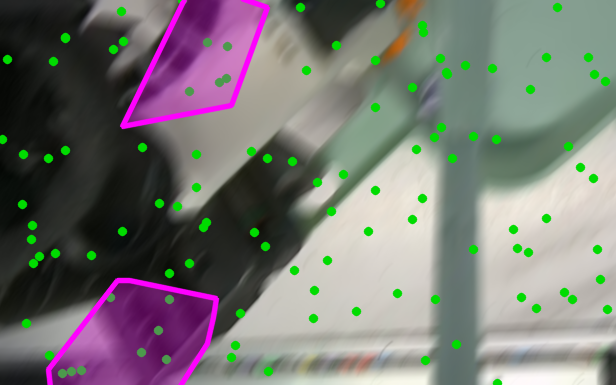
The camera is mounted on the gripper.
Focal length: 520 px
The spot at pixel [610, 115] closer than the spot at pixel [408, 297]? yes
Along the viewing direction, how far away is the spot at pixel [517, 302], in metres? Looks like 0.288 metres.
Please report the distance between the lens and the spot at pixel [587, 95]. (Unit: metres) 0.229 metres.
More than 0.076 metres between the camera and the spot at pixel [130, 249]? yes
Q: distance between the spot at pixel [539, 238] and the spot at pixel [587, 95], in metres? It comes to 0.079 metres.
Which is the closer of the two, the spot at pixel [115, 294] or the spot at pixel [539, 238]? The closer one is the spot at pixel [115, 294].
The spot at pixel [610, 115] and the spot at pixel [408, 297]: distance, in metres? Approximately 0.158 metres.
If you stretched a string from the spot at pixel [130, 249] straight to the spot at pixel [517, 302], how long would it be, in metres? Approximately 0.212 metres.
